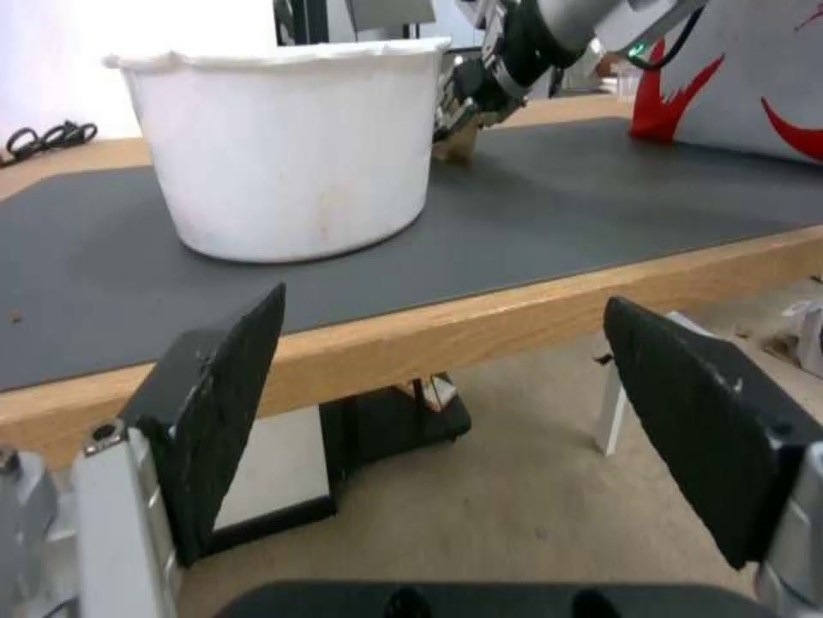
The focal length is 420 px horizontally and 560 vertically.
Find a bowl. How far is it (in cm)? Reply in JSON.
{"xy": [291, 147], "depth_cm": 23.4}
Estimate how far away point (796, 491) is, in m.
0.07
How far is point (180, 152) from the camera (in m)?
0.24
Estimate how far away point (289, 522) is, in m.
1.07
